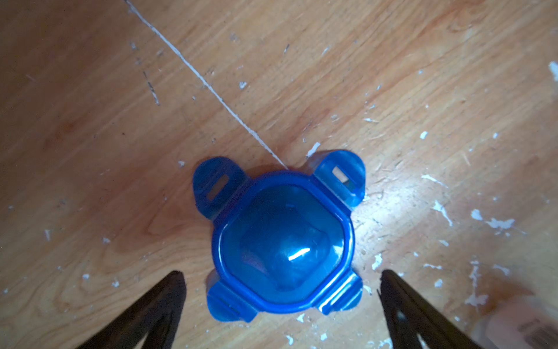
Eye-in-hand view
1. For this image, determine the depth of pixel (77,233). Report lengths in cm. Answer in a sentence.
I'd estimate 11.9 centimetres.
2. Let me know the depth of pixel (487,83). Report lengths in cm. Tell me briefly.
11.3 centimetres, roughly.
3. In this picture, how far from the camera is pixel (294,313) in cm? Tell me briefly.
Somewhere near 13.7 centimetres.
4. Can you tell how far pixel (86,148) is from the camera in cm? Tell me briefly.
Roughly 11.0 centimetres.
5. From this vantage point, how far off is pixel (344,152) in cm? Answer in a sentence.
That's 11.7 centimetres.
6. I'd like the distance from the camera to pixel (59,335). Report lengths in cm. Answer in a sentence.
It's about 13.2 centimetres away.
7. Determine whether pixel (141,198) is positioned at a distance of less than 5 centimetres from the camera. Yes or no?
No
